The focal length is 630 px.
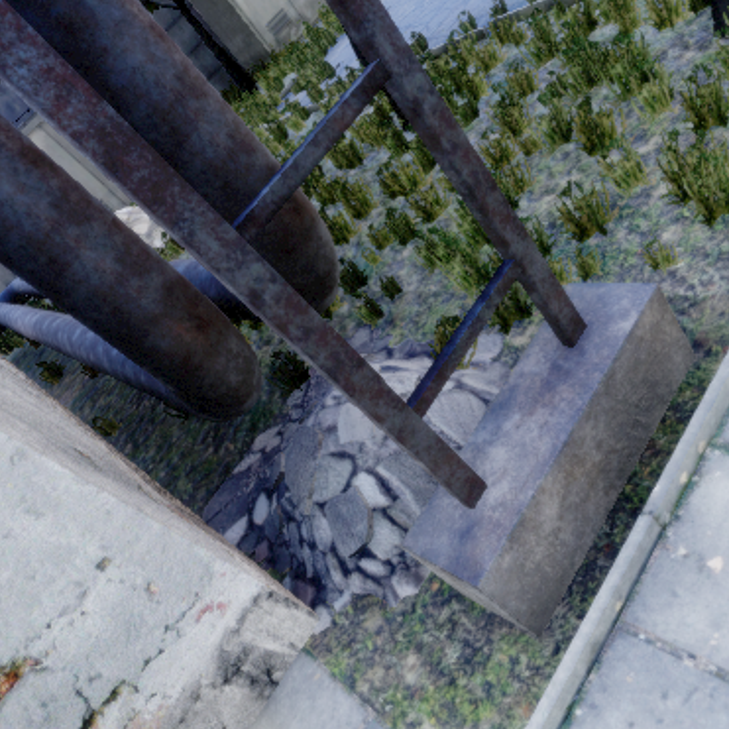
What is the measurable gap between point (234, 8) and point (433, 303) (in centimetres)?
1998

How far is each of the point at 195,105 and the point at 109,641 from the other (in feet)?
9.53

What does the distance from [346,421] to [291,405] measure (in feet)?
6.36

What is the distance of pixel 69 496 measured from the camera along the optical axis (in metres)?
3.13

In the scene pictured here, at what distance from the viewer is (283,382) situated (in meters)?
6.22

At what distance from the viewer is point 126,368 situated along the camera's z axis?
5.94 m

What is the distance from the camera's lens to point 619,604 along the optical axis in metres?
2.66

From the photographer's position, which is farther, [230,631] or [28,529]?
[230,631]

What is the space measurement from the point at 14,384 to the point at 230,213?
5.37 metres

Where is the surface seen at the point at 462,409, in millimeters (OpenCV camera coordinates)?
(674, 315, 4172)

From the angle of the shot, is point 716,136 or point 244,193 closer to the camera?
point 244,193

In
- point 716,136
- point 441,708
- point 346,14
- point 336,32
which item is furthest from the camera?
point 336,32

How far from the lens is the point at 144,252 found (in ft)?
12.2

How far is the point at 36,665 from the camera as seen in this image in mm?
3102

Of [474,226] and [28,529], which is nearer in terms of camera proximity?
[28,529]

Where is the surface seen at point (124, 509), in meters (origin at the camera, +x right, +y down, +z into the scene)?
(-1.19, 0.75, 3.27)

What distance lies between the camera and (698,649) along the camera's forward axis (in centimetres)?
237

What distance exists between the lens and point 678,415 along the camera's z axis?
318cm

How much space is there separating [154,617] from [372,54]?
2904 mm

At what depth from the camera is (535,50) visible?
7.46m

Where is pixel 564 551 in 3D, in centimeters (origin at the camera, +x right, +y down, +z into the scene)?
(97, 91, 288)

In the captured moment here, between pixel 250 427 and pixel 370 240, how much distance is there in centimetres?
239

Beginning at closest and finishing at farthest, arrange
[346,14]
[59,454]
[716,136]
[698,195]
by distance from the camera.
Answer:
[346,14]
[59,454]
[698,195]
[716,136]
